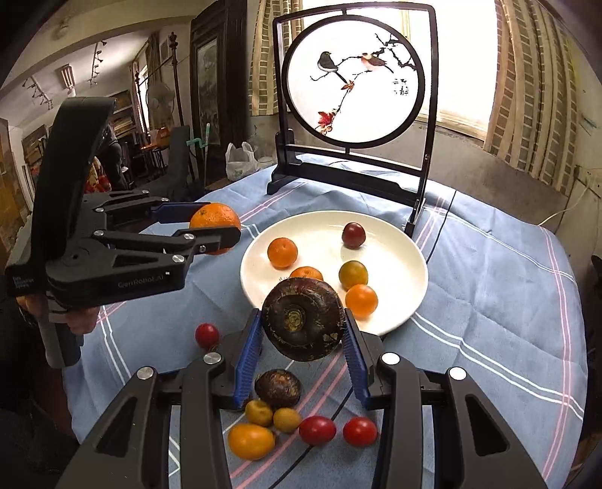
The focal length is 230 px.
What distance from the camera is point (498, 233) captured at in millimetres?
386

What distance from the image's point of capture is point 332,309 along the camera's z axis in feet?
0.348

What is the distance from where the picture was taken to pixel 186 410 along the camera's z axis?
50mm

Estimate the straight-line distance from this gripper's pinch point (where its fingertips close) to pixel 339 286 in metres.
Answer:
0.185

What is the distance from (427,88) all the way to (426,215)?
27.2 cm

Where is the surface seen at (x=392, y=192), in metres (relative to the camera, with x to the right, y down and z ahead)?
(0.186, -0.132, 0.440)

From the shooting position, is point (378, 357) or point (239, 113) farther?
point (239, 113)

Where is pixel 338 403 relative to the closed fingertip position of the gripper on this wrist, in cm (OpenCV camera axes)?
(3.4, 10.9, 6.5)

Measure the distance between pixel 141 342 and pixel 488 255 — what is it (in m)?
0.592

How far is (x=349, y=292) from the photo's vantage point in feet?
0.854

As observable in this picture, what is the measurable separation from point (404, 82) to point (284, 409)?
50.8cm

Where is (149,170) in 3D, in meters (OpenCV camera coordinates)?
(-2.605, -1.465, 3.114)

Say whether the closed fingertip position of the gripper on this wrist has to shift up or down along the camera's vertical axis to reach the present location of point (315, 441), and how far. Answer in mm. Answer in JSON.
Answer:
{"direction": "down", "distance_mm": 122}

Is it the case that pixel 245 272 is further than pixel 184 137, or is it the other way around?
pixel 184 137

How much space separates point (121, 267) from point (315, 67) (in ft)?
1.603

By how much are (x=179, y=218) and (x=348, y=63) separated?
1.365 ft

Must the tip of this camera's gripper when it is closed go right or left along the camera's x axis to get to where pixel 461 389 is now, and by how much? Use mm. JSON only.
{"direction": "right", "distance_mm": 52}

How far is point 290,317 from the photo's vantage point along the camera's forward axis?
10.9 cm

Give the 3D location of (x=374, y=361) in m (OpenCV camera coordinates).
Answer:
(0.027, 0.040, 0.079)

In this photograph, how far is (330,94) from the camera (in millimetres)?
386

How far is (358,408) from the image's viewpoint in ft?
0.610

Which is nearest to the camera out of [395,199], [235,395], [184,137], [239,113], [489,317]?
[235,395]

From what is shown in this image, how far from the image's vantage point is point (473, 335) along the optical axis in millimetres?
230

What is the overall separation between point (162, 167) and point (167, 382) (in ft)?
11.945

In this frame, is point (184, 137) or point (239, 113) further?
point (184, 137)

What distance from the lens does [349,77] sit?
0.343m

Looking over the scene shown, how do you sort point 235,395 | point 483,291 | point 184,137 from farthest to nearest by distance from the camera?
point 184,137
point 483,291
point 235,395
